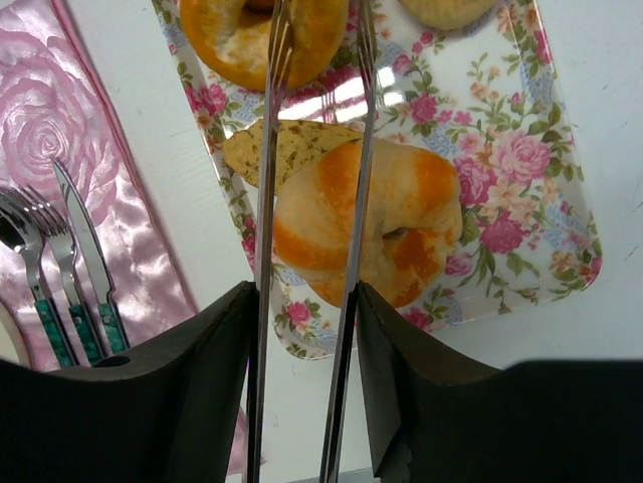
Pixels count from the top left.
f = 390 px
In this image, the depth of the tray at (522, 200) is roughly 0.25 metres.
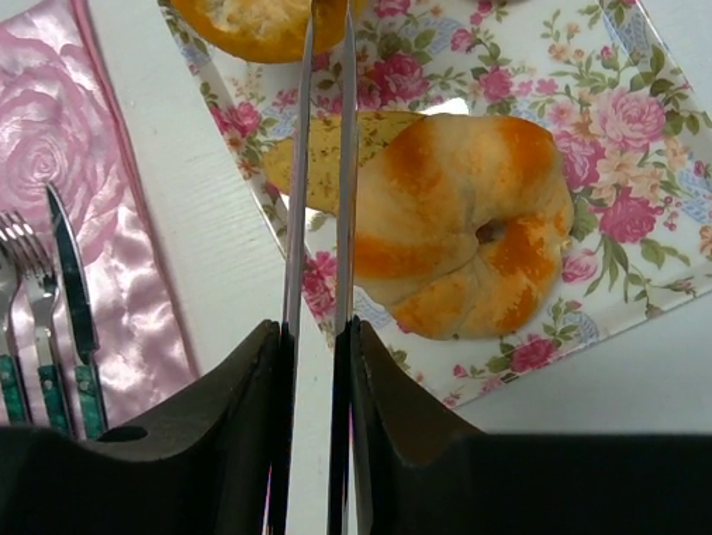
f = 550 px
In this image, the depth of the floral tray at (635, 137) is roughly 0.28 metres.
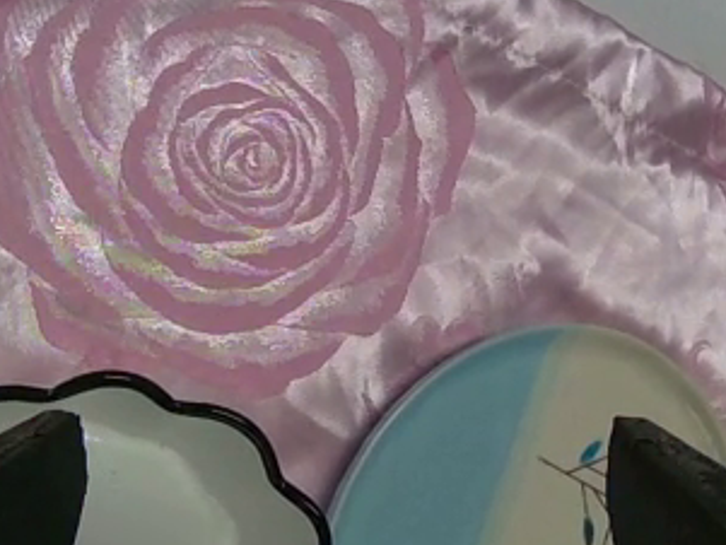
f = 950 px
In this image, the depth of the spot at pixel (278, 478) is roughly 0.26 metres.
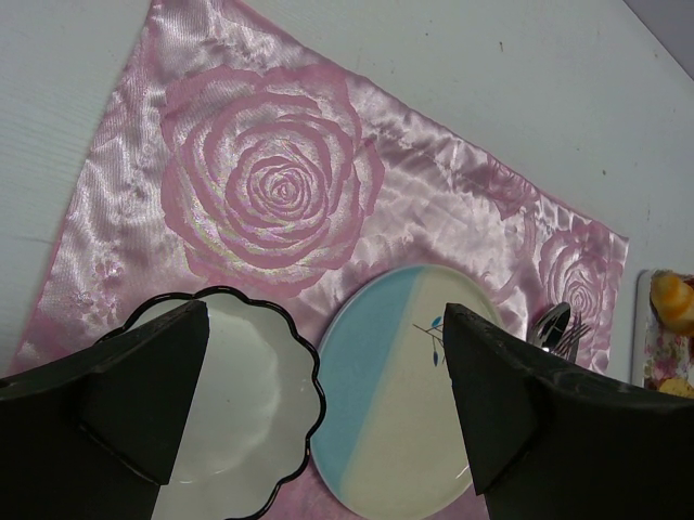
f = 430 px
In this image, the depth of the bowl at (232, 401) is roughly 0.28 metres.
